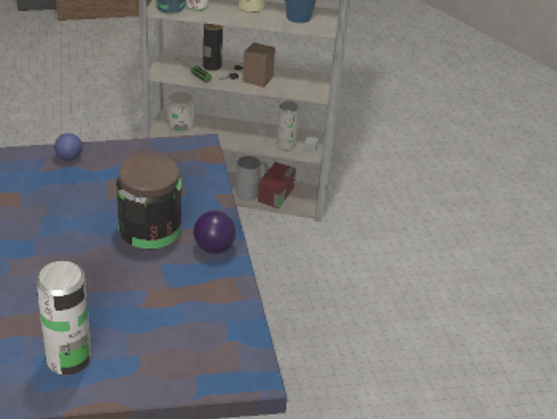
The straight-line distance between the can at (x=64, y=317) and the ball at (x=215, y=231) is 266 mm.
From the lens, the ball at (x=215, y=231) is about 1122 mm away.
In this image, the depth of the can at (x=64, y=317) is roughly 920 mm.
